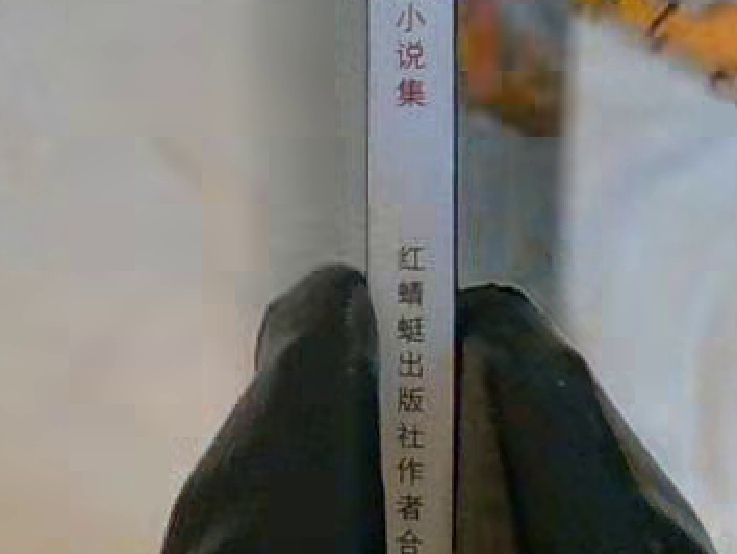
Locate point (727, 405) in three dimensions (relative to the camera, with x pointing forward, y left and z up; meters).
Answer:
(0.322, -0.134, -0.048)

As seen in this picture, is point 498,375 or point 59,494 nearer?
point 498,375

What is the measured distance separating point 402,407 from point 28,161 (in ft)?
1.302

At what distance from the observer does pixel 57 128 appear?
18.27 inches

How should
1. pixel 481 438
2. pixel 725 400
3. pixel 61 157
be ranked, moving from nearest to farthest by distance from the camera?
pixel 481 438 → pixel 725 400 → pixel 61 157

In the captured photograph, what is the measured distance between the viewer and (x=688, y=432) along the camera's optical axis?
0.310 metres

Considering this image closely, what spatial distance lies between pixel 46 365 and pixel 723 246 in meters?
0.305

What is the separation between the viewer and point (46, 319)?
33.3 cm

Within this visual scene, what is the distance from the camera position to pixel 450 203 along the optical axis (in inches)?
3.43

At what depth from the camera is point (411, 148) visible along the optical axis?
3.40 inches

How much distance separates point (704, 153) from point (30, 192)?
36.1cm

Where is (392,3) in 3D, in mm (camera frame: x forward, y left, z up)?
(85, -2, 28)

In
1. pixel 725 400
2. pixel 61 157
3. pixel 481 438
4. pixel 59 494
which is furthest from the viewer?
pixel 61 157

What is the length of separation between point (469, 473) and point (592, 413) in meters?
0.016

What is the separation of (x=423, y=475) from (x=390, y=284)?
0.066 ft

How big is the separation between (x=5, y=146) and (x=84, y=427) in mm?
219

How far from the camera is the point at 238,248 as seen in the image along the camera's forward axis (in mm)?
381

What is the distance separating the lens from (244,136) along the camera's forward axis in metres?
0.462

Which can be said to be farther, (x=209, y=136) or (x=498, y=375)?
(x=209, y=136)

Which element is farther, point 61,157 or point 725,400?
point 61,157

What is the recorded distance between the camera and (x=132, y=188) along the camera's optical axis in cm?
41.8

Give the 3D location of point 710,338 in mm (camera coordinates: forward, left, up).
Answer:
(352, -140, -25)

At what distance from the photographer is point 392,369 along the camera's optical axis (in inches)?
3.48
